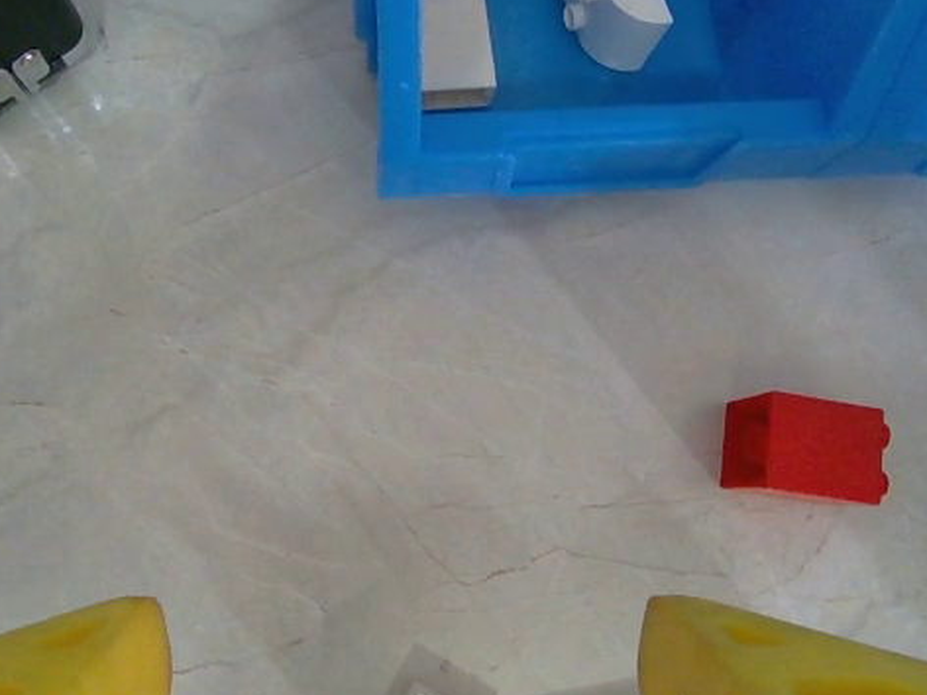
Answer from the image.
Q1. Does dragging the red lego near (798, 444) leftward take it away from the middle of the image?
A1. No

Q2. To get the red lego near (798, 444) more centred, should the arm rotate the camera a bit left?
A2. No

